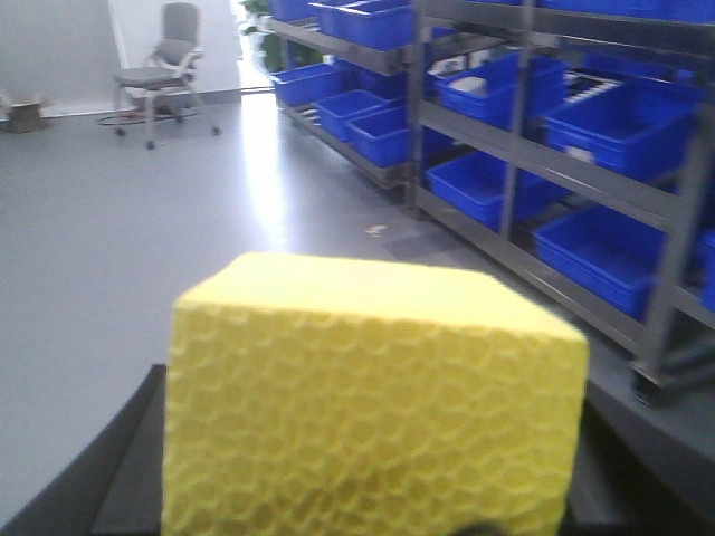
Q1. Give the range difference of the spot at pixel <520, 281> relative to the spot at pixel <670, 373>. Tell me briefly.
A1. About 0.56 m further away.

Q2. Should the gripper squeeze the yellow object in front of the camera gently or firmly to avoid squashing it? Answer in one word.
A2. Gently

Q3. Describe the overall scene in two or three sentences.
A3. A yellow, dimpled block fills the lower middle of the view, close to the camera, with dark shapes on either side of it. Behind it is a shiny grey floor, with metal shelves of blue bins along the right. A grey office chair stands near a white wall at the back left, and there is some greenery near the far end of the shelves.

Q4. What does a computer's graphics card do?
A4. It processes and produces the images shown on the screen.

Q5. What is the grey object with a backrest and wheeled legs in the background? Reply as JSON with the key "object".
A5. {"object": "office chair"}

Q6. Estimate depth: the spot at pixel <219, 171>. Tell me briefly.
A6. The spot at pixel <219, 171> sits about 3.18 m away.

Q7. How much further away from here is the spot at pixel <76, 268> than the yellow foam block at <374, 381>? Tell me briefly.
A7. Around 2.14 m, I think.

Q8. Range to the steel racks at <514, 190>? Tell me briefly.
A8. Roughly 1.88 m from the viewpoint.

